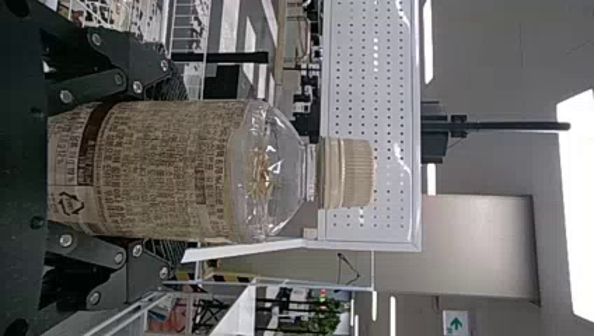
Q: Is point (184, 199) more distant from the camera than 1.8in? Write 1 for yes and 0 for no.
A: 1
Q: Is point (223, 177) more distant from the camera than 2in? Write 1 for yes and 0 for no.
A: 1
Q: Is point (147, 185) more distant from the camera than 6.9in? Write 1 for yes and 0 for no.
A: 0
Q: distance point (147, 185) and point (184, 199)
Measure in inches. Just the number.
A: 0.5
